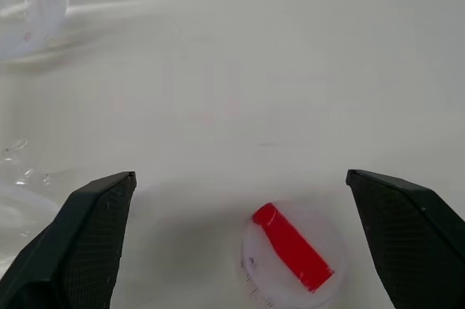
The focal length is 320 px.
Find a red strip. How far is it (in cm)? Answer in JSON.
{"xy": [297, 253], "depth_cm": 11.7}
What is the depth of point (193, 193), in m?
0.13
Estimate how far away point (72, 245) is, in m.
0.06
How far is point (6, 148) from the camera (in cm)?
12.5
